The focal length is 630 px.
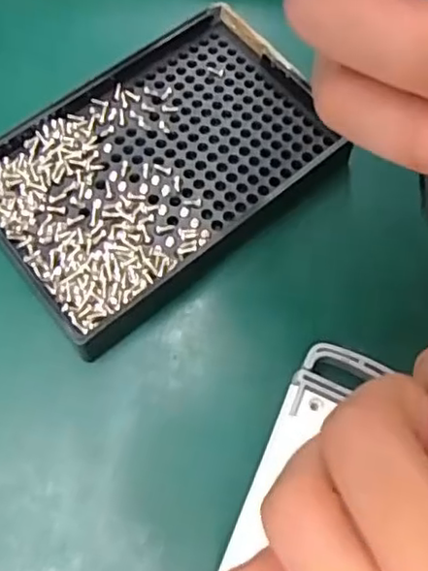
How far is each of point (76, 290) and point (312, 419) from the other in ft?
0.302

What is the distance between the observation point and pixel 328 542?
142 millimetres

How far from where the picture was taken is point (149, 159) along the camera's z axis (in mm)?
247

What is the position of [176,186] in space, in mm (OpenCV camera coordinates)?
(-15, -39, 244)

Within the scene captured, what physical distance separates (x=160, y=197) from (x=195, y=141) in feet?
0.097

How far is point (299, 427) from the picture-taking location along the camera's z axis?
20.4 cm

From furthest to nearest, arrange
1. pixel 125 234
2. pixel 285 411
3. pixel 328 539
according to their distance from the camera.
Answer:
pixel 125 234 > pixel 285 411 > pixel 328 539

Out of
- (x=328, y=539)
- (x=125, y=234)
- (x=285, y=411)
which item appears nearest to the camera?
(x=328, y=539)

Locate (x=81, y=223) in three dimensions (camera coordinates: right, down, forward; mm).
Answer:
(-51, -24, 236)

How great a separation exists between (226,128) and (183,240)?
0.054m

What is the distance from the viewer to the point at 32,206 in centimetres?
23.7

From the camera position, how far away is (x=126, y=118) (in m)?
0.253

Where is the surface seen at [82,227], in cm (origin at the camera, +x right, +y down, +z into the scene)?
(-5.0, -2.2, 23.5)

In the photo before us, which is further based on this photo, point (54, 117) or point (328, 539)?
point (54, 117)

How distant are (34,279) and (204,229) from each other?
0.214ft

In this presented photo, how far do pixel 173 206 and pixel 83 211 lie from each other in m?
0.034

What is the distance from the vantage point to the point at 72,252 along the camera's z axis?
0.756ft

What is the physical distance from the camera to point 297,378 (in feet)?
0.712

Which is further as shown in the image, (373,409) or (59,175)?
(59,175)

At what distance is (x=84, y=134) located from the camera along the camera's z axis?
248mm

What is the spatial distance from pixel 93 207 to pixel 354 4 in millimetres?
148

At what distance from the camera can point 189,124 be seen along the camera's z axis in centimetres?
25.4

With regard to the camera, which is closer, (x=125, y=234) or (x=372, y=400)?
(x=372, y=400)
